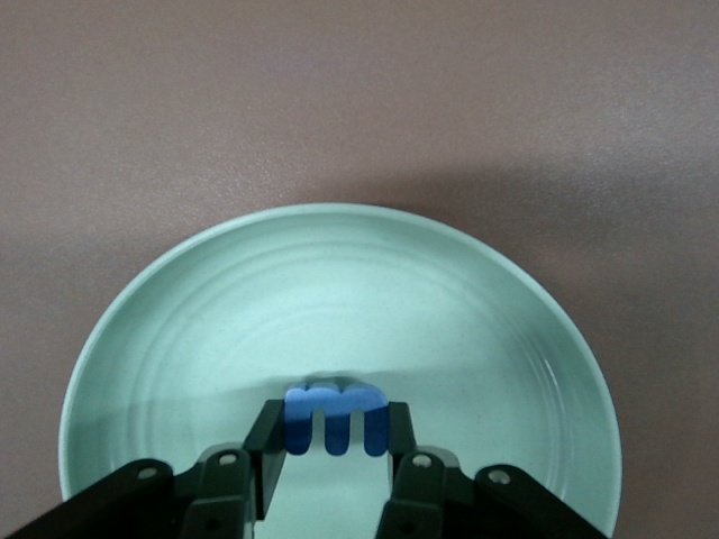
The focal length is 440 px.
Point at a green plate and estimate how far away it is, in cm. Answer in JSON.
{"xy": [385, 298], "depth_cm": 16.5}
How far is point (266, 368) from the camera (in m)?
0.172
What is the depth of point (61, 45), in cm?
15.9
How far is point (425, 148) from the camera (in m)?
0.161
